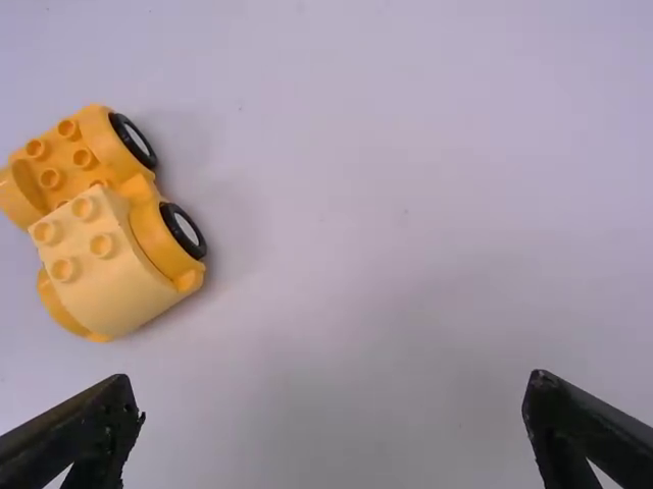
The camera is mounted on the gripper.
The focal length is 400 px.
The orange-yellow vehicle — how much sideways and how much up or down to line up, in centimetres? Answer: Left 7.4 cm, up 1.1 cm.
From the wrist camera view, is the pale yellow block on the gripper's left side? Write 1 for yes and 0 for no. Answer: 1
